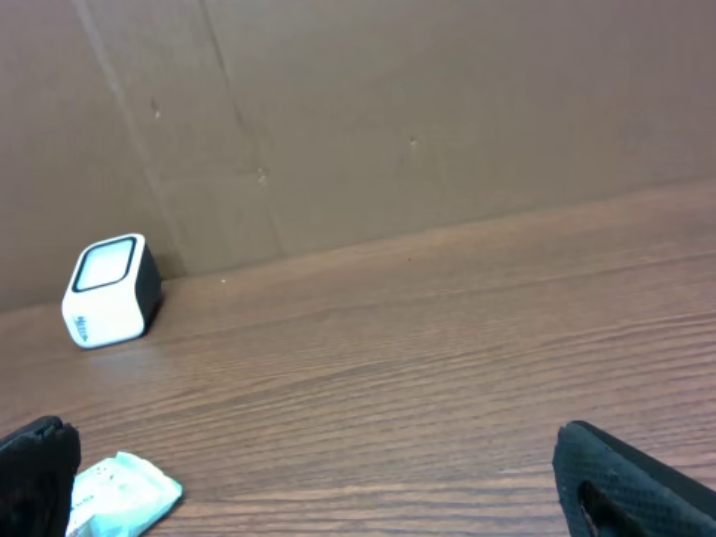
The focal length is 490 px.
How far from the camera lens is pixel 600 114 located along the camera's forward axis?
1.819ft

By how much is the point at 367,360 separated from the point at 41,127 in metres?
0.53

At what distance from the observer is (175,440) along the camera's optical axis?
0.38 metres

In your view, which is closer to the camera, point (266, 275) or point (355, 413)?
point (355, 413)

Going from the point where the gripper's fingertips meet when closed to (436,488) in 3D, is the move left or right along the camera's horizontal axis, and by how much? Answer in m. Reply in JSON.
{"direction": "right", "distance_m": 0.053}

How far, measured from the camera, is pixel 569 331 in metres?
0.39

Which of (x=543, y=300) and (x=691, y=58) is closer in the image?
(x=543, y=300)

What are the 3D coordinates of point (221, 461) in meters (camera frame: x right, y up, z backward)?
(-0.100, -0.141, -0.346)

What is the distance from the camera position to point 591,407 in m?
0.32

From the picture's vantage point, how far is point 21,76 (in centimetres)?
56.6

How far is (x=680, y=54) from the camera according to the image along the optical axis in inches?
20.65

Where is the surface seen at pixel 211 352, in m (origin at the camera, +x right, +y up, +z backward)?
(-0.150, -0.086, -0.483)

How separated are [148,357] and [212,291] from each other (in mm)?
133

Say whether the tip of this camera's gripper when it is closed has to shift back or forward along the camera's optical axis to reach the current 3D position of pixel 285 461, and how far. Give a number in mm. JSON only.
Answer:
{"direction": "forward", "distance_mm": 240}

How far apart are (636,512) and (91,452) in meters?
0.42

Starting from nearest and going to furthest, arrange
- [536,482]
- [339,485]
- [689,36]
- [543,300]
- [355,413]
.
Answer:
[536,482]
[339,485]
[355,413]
[543,300]
[689,36]

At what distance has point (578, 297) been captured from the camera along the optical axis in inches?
16.96

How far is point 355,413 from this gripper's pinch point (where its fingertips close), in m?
0.28

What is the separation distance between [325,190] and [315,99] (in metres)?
0.11

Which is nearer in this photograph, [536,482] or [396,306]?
[536,482]

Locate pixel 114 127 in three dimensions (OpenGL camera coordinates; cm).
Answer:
(-30.9, 17.8, -58.9)

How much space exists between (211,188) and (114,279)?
6.60 inches

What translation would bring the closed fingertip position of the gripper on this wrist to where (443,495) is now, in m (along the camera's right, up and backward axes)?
(0.056, -0.099, -0.192)

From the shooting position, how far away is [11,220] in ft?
2.16

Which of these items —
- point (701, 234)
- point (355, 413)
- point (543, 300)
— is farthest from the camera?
point (701, 234)

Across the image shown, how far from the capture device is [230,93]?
0.56 metres

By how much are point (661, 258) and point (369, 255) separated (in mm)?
299
